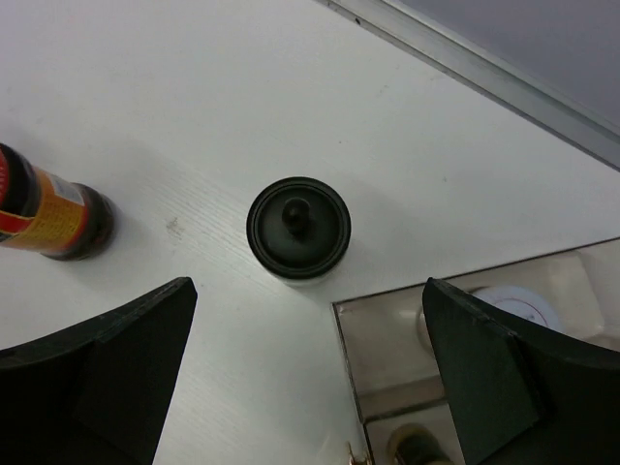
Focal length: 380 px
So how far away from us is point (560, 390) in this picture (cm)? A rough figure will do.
Roughly 7 centimeters.

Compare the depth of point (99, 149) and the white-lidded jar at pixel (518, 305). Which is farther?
Point (99, 149).

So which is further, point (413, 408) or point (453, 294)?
Point (413, 408).

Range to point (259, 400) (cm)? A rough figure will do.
Roughly 31 centimeters.

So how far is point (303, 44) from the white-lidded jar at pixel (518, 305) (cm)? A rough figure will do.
Roughly 29 centimeters.

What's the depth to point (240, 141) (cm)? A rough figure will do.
Roughly 35 centimeters.

